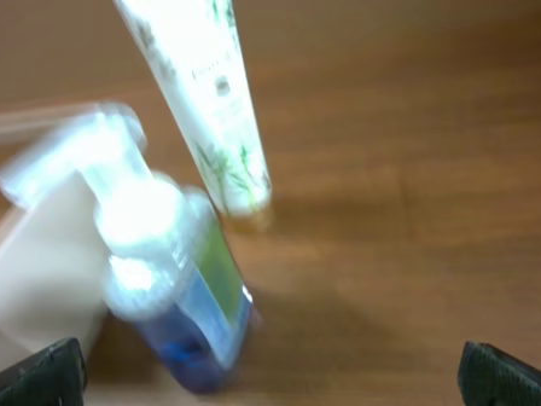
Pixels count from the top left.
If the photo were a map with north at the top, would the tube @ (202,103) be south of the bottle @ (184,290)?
No.
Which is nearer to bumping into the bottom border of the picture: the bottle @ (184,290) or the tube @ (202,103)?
The bottle.
